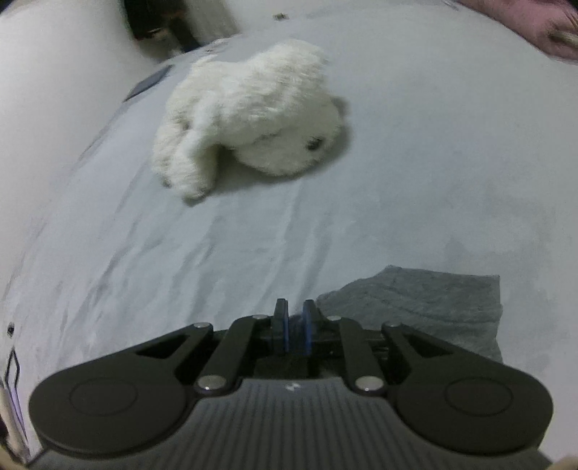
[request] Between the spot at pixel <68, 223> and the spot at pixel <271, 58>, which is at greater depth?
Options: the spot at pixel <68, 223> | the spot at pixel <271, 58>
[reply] the spot at pixel <68, 223>
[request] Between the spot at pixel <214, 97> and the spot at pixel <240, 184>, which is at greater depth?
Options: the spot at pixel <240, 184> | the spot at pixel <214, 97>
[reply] the spot at pixel <240, 184>
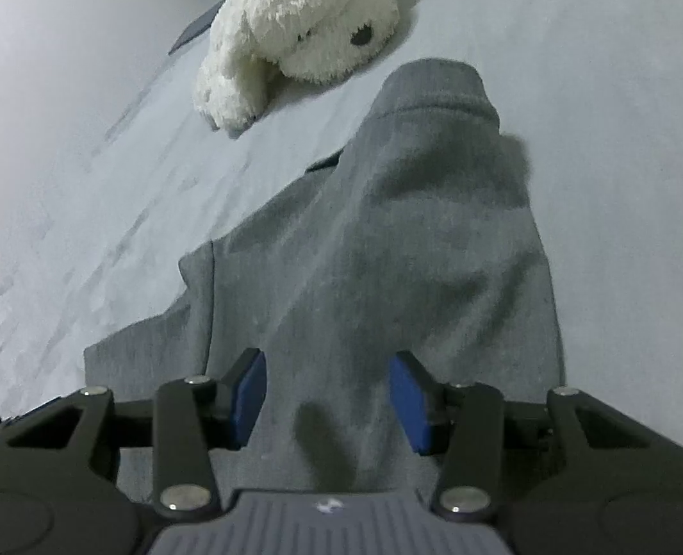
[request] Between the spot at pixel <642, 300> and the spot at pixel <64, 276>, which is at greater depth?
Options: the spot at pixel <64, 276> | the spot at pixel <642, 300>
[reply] the spot at pixel <64, 276>
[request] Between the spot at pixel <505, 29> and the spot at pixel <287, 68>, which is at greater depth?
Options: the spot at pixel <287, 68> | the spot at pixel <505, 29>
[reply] the spot at pixel <287, 68>
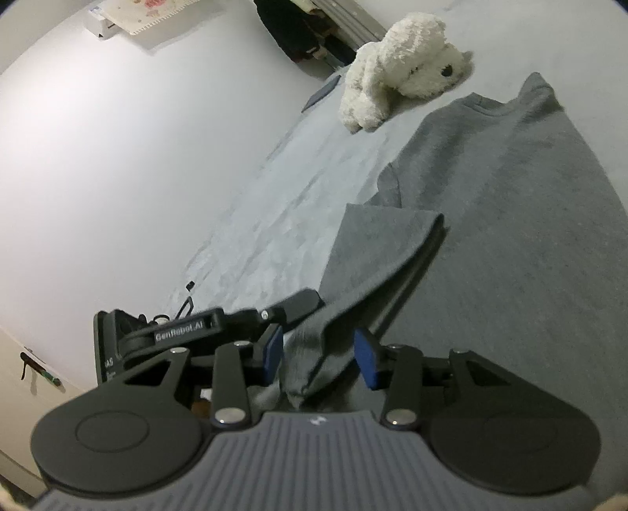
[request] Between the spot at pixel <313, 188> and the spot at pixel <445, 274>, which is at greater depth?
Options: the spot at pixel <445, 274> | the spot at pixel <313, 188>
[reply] the spot at pixel <313, 188>
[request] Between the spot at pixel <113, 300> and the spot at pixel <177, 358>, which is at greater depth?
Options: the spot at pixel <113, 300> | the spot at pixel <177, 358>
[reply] the spot at pixel <113, 300>
